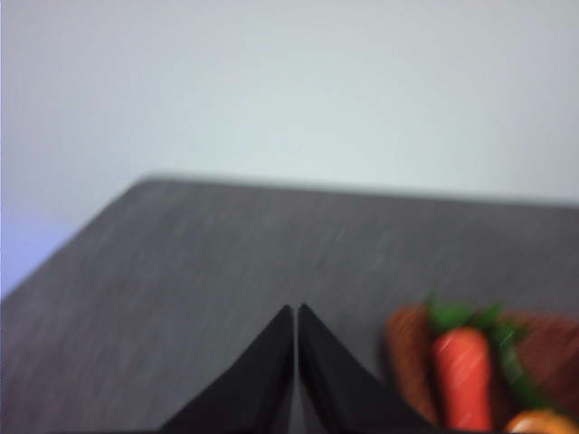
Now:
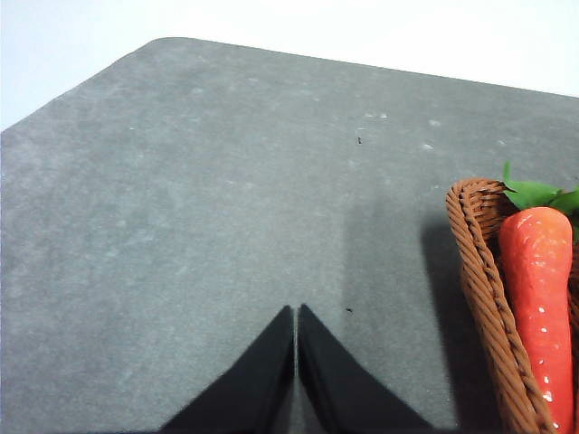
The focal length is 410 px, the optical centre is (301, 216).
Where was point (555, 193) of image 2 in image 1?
[469, 309]
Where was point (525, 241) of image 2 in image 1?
[449, 359]
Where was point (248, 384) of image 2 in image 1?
on the gripper
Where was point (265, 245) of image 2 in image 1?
hidden
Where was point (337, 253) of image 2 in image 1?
hidden
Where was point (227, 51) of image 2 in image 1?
[202, 186]
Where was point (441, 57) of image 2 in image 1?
[382, 179]
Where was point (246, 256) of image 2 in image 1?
hidden
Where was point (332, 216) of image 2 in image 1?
hidden
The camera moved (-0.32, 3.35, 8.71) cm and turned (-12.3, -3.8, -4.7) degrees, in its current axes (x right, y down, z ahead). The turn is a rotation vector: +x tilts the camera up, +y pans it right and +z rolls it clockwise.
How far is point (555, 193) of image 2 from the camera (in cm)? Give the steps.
In image 1: (469, 309)
Lens distortion: small
Corrected for the turn = (469, 309) rotated by (12.3, 3.8, 4.7) degrees = (492, 235)
Parallax in x = 492 − 555 = -63 px
Pixels from centre = 492 − 301 = 191 px
Depth = (focal length × move right − pixels from centre × move ahead) / parallax = (410 × (-0.32) − 191 × 8.71) / (-63) = (-131.2 − 1663.61) / (-63) = -1794.81 / (-63) = 28.5 cm
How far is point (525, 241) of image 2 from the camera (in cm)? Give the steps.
In image 1: (449, 359)
Lens distortion: small
Corrected for the turn = (449, 359) rotated by (12.3, 3.8, 4.7) degrees = (463, 280)
Parallax in x = 463 − 525 = -62 px
Pixels from centre = 463 − 301 = 162 px
Depth = (focal length × move right − pixels from centre × move ahead) / parallax = (410 × (-0.32) − 162 × 8.71) / (-62) = (-131.2 − 1411.02) / (-62) = -1542.22 / (-62) = 24.9 cm
